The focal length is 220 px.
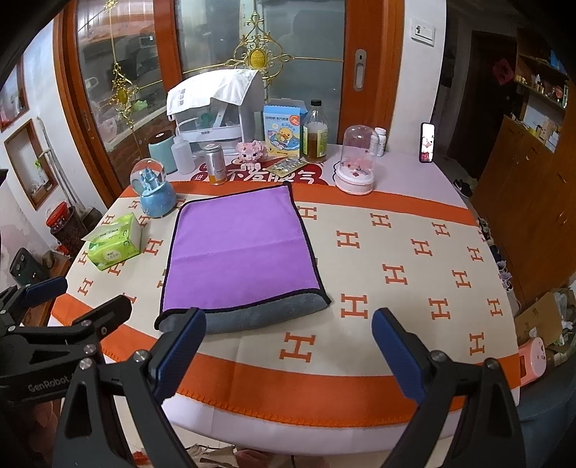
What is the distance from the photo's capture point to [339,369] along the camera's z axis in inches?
11.16

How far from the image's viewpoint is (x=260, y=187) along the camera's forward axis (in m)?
0.57

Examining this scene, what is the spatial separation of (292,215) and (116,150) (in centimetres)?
142.5

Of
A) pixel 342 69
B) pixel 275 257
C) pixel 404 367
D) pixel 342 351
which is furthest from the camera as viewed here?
pixel 342 69

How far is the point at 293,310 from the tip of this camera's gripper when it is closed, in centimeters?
21.1

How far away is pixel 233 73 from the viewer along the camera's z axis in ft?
1.65

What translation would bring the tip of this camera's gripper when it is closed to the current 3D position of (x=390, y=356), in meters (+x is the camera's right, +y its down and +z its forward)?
(0.050, 0.019, -0.036)

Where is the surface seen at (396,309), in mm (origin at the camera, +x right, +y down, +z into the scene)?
(187, 108, 341)

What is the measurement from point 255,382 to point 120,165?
1530mm

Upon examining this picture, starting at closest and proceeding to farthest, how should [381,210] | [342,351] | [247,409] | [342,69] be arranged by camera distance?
[247,409] → [342,351] → [381,210] → [342,69]

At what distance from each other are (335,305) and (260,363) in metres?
0.15

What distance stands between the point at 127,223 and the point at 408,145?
3.126 feet

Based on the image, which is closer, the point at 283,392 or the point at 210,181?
the point at 283,392

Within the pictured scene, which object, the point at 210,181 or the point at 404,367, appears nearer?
the point at 404,367

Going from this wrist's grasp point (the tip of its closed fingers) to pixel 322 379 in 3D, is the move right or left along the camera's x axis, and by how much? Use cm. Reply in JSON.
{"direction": "right", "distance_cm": 4.7}

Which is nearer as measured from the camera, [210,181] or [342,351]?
[342,351]

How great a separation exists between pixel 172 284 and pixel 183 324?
0.33 metres

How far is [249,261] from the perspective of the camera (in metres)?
0.41

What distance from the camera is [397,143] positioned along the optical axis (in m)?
0.70

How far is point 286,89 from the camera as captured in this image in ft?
2.21

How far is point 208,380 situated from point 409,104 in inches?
37.55

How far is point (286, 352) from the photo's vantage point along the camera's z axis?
11.97 inches

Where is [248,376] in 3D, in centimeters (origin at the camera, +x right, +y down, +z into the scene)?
(-5.9, 18.9, 27.8)

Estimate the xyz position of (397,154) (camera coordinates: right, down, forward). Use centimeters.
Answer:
(42.0, -35.7, 72.2)

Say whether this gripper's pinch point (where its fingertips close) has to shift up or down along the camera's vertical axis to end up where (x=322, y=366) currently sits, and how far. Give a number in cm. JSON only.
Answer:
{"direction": "down", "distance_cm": 13.9}

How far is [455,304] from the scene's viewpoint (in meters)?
0.33

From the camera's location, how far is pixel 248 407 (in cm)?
24.8
